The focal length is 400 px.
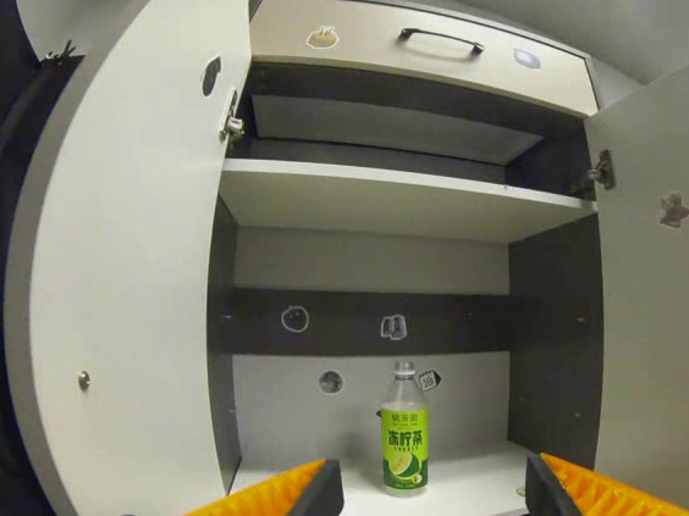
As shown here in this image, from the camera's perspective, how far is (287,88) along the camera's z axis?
19.06 inches

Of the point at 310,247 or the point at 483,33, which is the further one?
the point at 310,247

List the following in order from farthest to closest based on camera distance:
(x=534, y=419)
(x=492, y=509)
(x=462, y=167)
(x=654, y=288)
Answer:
(x=462, y=167)
(x=534, y=419)
(x=492, y=509)
(x=654, y=288)

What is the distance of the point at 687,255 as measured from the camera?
28.2 centimetres

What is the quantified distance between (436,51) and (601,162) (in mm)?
278

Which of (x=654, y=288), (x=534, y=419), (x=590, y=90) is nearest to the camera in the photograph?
(x=654, y=288)

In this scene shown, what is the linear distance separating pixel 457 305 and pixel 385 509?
40.2 cm

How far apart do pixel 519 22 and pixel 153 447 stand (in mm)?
2427

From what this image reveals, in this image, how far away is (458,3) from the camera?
162.6cm

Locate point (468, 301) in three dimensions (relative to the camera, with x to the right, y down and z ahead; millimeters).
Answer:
(216, 88, 656)

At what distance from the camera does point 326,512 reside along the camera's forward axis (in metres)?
0.13

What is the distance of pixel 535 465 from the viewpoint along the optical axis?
11.8 centimetres

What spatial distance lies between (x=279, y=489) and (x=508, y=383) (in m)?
0.64

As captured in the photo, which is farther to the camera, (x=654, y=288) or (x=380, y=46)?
(x=380, y=46)

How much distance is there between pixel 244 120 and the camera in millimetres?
504

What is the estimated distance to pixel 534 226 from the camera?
552 millimetres

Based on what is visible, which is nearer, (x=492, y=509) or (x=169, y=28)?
(x=169, y=28)

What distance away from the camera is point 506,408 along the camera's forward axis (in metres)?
0.64

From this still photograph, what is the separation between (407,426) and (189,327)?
30.8 centimetres

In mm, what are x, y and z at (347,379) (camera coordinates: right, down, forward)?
(-1, 226, 614)

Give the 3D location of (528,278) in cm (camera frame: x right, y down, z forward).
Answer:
(31.3, 3.9, 61.5)

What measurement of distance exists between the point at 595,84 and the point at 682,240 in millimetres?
347

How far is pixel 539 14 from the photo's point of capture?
1.54m
